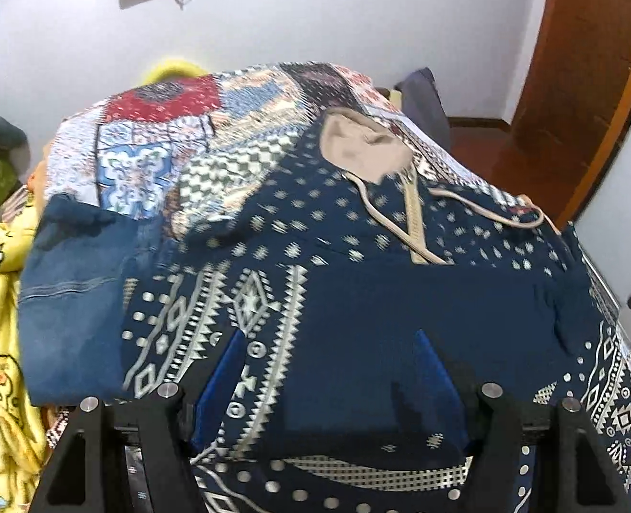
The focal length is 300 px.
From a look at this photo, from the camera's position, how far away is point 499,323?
213 millimetres

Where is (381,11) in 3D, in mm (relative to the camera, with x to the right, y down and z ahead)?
(289, -1149, 1001)

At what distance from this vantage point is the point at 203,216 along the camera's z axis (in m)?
0.315

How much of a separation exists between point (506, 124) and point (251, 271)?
2259 millimetres

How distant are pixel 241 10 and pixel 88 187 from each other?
1041 millimetres

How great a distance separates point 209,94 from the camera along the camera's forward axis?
50.2cm

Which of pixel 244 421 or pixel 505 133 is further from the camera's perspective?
pixel 505 133

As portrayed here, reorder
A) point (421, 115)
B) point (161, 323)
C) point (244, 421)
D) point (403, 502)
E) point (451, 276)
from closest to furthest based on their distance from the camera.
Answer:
point (403, 502)
point (244, 421)
point (161, 323)
point (451, 276)
point (421, 115)

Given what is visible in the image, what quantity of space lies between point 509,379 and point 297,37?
1387 mm

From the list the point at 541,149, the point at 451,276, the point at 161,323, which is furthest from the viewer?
the point at 541,149

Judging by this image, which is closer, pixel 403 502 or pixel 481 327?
pixel 403 502

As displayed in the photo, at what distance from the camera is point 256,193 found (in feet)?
0.872

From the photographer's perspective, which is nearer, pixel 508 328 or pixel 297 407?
pixel 297 407

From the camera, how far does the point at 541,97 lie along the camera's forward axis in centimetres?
127.5

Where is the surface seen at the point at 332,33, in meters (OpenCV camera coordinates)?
(0.062, -1.010, 1.057)

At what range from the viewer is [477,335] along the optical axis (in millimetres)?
206

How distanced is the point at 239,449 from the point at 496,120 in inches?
91.39

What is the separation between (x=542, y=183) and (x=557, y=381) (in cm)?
167.6

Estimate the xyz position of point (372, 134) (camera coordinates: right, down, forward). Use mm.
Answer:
(83, -178, 399)

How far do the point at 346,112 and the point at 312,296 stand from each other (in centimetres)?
37.4

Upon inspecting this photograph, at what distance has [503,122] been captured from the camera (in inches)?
65.98

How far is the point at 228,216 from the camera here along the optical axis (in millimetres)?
277

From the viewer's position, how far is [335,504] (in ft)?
0.433
